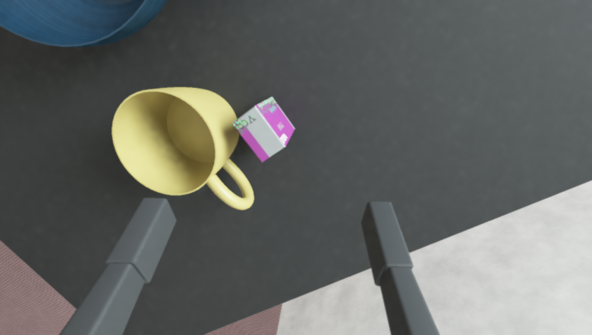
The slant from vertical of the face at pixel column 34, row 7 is 39 deg.
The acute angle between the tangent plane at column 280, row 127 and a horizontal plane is 90 deg.
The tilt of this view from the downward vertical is 22 deg.
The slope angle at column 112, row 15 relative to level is 32 deg.
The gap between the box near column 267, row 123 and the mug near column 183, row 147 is 1.4 cm.
